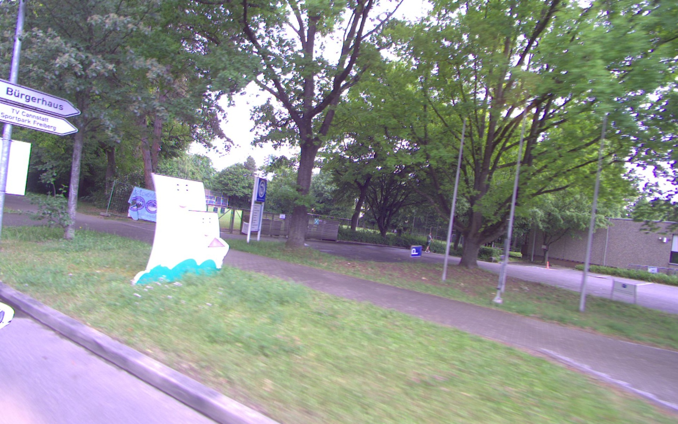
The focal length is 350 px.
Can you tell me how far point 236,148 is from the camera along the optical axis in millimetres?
23920

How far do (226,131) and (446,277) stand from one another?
786 inches

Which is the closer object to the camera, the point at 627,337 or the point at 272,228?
the point at 627,337

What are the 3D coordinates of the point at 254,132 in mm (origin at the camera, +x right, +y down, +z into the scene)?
(-4665, -4637, 18804)

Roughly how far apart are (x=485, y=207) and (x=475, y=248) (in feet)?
8.54

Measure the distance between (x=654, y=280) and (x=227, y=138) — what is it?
3147cm

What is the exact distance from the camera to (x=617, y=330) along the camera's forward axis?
8.43m

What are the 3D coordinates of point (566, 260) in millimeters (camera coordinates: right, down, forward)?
(20325, 3402, 31374)

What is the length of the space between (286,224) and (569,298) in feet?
57.1

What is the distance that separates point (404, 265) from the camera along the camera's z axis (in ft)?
49.2

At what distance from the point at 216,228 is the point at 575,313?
10064 millimetres

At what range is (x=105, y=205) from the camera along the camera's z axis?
21940 mm

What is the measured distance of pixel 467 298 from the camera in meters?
10.1

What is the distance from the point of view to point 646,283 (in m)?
24.1

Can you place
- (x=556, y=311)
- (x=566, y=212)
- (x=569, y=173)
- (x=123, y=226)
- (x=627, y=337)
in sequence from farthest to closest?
(x=566, y=212) > (x=123, y=226) > (x=569, y=173) > (x=556, y=311) > (x=627, y=337)

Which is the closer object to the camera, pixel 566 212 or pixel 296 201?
pixel 296 201

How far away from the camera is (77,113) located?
7.51 meters

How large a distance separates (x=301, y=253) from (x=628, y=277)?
1031 inches

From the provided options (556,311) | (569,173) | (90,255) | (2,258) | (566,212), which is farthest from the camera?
(566,212)

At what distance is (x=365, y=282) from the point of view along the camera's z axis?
10.2m

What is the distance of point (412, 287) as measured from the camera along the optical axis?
1074 centimetres

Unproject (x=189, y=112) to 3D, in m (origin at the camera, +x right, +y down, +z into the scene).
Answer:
(-4.02, -2.79, 9.30)
